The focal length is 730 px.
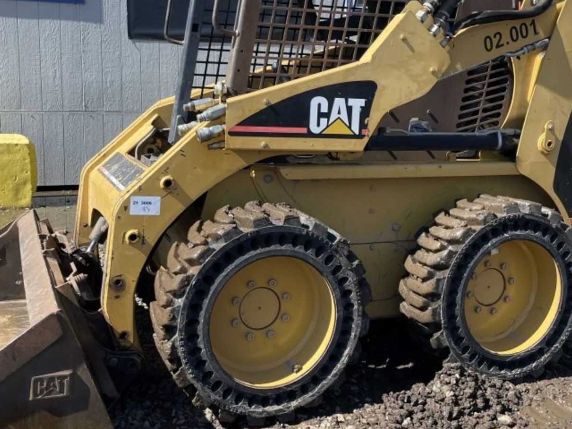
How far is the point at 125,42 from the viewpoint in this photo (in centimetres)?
876

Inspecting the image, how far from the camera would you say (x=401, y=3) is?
3697 millimetres

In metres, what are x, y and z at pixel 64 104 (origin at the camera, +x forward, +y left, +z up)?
(8.67, 2.67, 1.32)

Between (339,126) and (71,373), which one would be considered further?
(339,126)

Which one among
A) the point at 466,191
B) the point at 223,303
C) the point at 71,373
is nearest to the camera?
the point at 71,373

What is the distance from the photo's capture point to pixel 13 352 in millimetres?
2735

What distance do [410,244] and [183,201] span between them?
4.15 feet

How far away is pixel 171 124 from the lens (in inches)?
168

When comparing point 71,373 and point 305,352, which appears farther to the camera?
point 305,352

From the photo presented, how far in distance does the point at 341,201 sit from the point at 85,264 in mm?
1490

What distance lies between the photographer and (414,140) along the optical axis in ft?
12.2

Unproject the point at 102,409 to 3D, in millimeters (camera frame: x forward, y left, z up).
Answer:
(2912, 730, -774)

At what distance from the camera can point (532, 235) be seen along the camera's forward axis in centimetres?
368

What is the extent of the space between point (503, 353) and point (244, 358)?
1363 millimetres

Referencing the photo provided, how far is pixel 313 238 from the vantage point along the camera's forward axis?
327 cm

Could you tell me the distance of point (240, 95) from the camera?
10.9 ft

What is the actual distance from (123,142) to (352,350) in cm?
213

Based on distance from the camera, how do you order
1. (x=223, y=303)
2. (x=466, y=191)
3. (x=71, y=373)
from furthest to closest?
(x=466, y=191) > (x=223, y=303) > (x=71, y=373)

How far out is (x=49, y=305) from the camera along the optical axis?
2.94 metres

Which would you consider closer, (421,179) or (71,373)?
(71,373)

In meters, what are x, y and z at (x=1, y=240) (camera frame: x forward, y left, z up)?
(4.12, 1.62, -0.15)

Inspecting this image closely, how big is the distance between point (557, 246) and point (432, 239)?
0.70 meters

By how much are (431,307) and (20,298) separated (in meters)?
2.32
